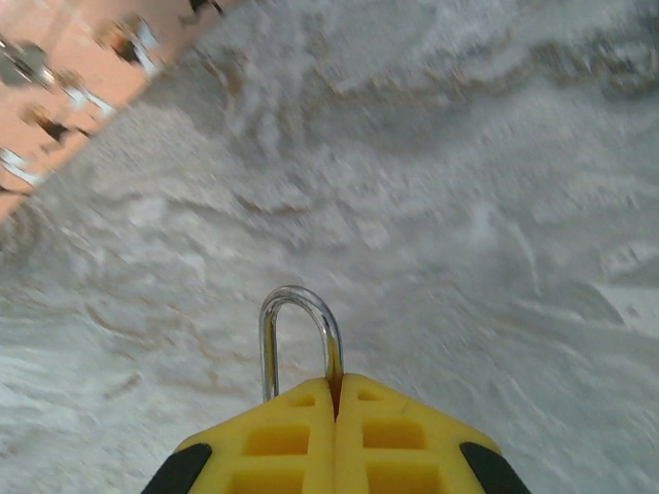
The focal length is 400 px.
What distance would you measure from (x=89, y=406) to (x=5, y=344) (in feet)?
0.231

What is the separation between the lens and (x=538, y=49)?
17.2 cm

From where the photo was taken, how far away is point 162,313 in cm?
20.4

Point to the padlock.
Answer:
(269,345)

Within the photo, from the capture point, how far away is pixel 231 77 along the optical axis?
215 mm

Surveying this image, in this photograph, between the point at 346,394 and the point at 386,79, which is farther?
the point at 386,79

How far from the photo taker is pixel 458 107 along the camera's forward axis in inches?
7.00

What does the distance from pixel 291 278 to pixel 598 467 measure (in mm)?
140

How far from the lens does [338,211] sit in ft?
0.611

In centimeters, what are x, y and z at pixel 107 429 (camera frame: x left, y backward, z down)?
(11.3, -20.2, 9.3)

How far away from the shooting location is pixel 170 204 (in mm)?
213

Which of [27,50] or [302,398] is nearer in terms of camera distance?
[302,398]

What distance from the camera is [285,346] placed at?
0.183m

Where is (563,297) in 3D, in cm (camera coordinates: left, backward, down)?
(-9.1, -15.6, 2.0)

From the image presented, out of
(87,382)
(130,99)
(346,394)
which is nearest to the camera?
(346,394)

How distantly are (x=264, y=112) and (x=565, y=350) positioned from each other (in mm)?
174

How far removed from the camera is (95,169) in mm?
231

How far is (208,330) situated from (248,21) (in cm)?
16.7
